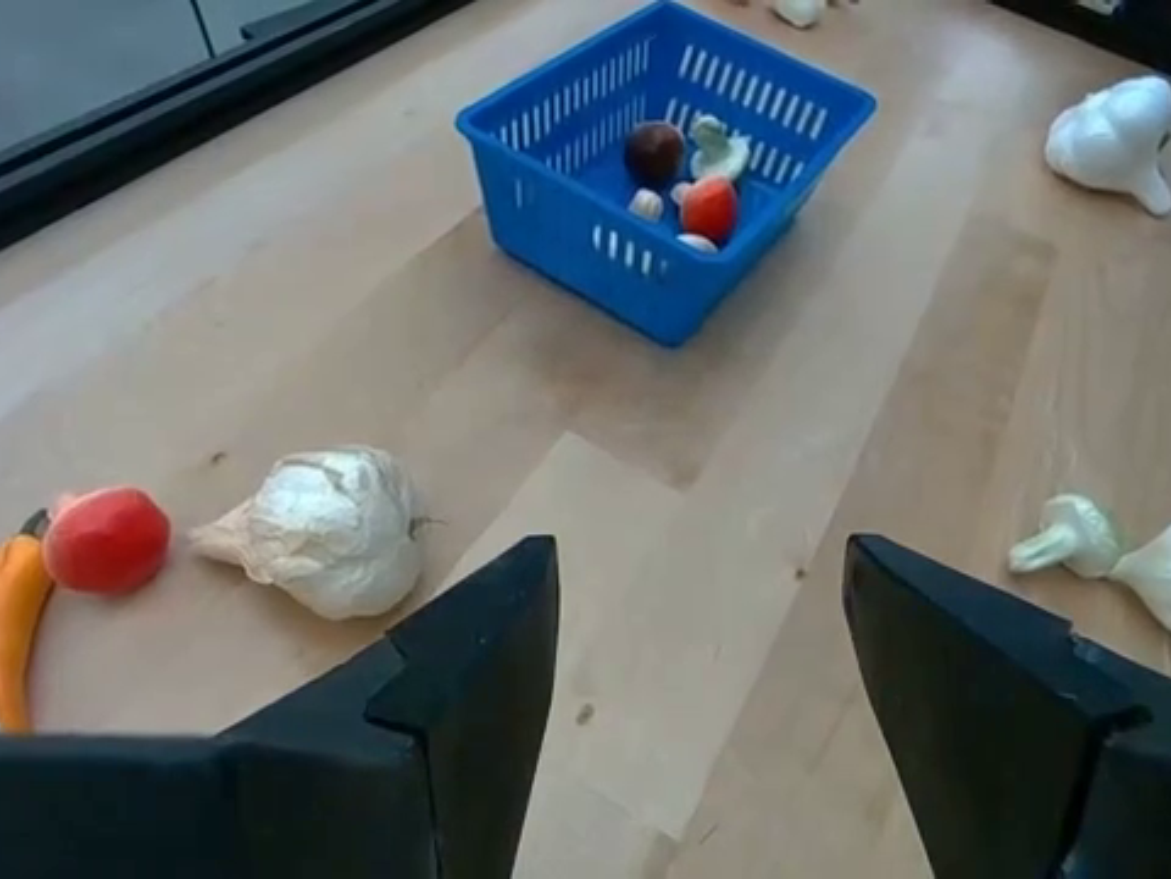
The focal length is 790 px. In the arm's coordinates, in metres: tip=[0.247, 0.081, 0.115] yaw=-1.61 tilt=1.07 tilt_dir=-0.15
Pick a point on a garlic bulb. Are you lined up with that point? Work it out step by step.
Garlic bulb: pixel (318, 535)
Going straight down, the gripper lands at: (582, 828)
Error right in the picture ≈ -0.072 m
Error up in the picture ≈ 0.051 m
Picture right, in the arm's axes = (cos(yaw), sin(yaw)) = (cos(-1.61), sin(-1.61)) = (-0.039, -0.999)
Picture up, in the arm's axes = (-sin(yaw), cos(yaw)) = (0.999, -0.039)
Move = error right * picture right + error up * picture up = -0.072 * (-0.039, -0.999) + 0.051 * (0.999, -0.039) = (0.054, 0.070) m
Target = tip + move = (0.247, 0.081) + (0.054, 0.070) = (0.301, 0.151) m
Distance to move = sqrt(0.054^2 + 0.070^2) = 0.088 m
Lined up (within 0.02 m)? 0.088 >= 0.02, so no
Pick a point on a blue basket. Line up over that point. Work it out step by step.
Blue basket: pixel (669, 64)
Going straight down, the gripper lands at: (582, 828)
Error right in the picture ≈ 0.021 m
Error up in the picture ≈ 0.322 m
Picture right, in the arm's axes = (cos(yaw), sin(yaw)) = (cos(-1.61), sin(-1.61)) = (-0.039, -0.999)
Picture up, in the arm's axes = (-sin(yaw), cos(yaw)) = (0.999, -0.039)
Move = error right * picture right + error up * picture up = 0.021 * (-0.039, -0.999) + 0.322 * (0.999, -0.039) = (0.321, -0.034) m
Target = tip + move = (0.247, 0.081) + (0.321, -0.034) = (0.568, 0.047) m
Distance to move = sqrt(0.321^2 + (-0.034)^2) = 0.323 m
Lined up before the move (within 0.02 m)? 0.323 >= 0.02, so no
